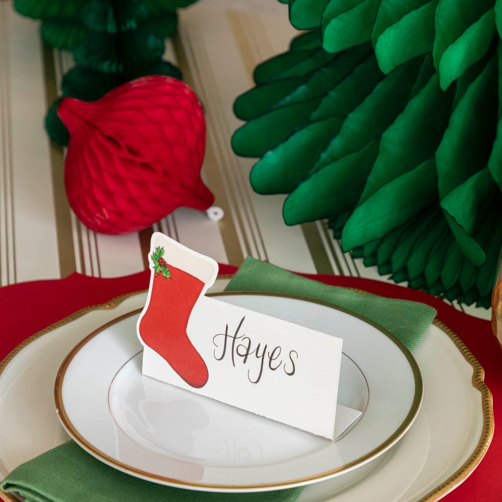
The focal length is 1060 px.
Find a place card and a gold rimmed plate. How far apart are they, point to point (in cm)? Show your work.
Place card: pixel (236, 348), depth ≈ 53.8 cm
Gold rimmed plate: pixel (228, 431), depth ≈ 52.5 cm
Difference across the image ≈ 4.0 cm
Depth difference = 53.8 − 52.5 = 1.3 cm
Total distance = √(difference across the image² + depth difference²) = √(4.0² + 1.3²) = 4.2 cm
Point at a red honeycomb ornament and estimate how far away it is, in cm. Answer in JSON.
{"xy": [134, 153], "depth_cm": 76.7}
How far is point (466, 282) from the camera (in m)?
0.707
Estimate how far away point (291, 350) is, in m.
0.522
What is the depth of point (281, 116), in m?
0.798
